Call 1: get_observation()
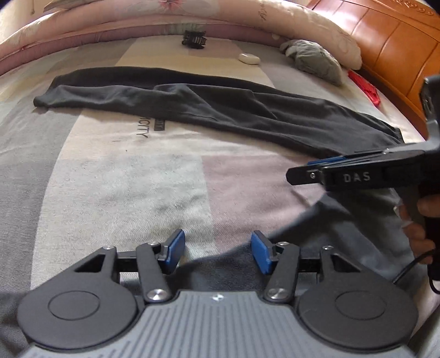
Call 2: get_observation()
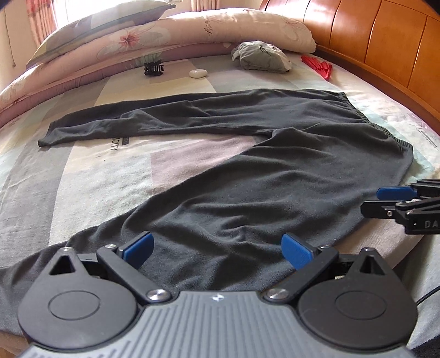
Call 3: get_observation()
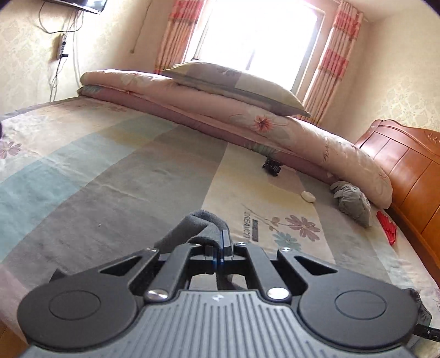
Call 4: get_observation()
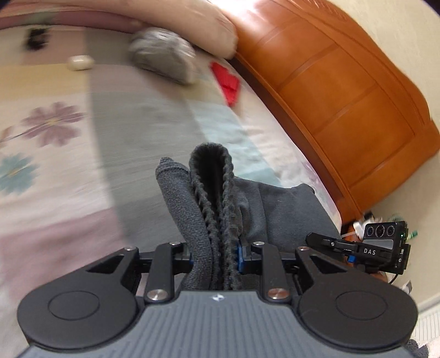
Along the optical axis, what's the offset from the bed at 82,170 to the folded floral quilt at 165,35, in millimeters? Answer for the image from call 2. around 333mm
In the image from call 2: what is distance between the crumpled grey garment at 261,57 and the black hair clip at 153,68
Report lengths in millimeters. around 367mm
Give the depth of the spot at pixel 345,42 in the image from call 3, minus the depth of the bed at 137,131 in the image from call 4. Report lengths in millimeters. 1397mm
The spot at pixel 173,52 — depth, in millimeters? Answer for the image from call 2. around 721mm
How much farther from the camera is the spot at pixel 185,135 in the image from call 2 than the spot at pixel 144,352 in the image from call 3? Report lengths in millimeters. 320mm
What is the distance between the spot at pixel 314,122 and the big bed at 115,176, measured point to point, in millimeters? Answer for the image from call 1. around 306mm
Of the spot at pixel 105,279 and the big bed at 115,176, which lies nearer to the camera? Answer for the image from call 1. the spot at pixel 105,279
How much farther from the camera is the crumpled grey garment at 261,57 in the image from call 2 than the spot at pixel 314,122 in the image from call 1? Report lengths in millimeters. 254mm
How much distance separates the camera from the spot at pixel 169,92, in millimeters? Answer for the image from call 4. around 458mm
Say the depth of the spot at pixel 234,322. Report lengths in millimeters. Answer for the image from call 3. around 48mm
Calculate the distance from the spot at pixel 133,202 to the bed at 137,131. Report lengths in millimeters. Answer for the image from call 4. around 139mm
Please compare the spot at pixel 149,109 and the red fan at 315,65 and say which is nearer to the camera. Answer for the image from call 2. the spot at pixel 149,109
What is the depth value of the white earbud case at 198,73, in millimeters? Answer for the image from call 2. around 556mm
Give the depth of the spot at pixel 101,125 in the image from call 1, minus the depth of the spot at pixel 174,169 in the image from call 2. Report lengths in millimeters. -63mm
